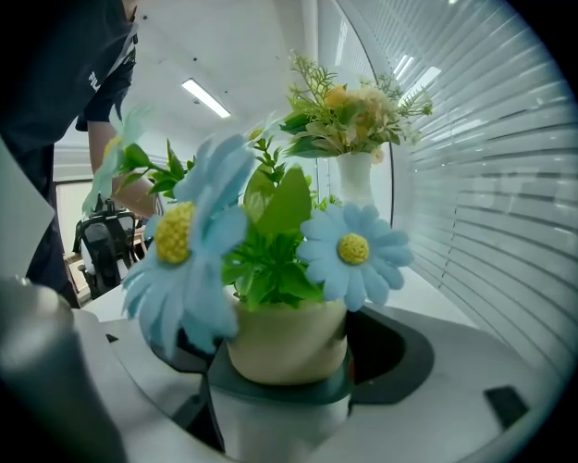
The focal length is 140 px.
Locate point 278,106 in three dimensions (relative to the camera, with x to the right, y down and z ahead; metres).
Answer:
(-0.203, -2.472, 2.243)

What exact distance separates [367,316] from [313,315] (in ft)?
0.105

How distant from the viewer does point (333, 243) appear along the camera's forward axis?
0.080 meters

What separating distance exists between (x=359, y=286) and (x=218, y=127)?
3577mm

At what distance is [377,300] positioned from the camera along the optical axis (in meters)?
0.064

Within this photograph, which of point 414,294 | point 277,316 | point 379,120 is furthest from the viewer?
point 414,294

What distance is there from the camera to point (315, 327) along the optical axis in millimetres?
72

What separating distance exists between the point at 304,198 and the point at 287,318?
0.227 ft

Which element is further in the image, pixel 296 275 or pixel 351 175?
pixel 351 175

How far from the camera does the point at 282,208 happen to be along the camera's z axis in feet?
0.267

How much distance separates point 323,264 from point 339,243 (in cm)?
1.7

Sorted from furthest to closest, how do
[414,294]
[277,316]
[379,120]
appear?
[414,294], [379,120], [277,316]

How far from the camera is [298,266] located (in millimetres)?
76

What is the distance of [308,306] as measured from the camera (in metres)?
0.072

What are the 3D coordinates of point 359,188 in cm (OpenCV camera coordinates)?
(10.0, -6.2, 18.3)

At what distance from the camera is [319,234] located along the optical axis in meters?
0.078

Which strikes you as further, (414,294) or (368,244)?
(414,294)

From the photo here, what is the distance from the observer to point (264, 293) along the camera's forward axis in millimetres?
73

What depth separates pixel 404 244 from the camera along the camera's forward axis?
0.250ft

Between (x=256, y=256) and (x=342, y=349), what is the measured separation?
91 millimetres

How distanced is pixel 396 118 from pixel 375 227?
14.1cm

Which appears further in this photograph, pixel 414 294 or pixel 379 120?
pixel 414 294

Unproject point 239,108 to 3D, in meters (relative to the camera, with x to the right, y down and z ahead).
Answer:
(-0.971, -2.431, 2.173)
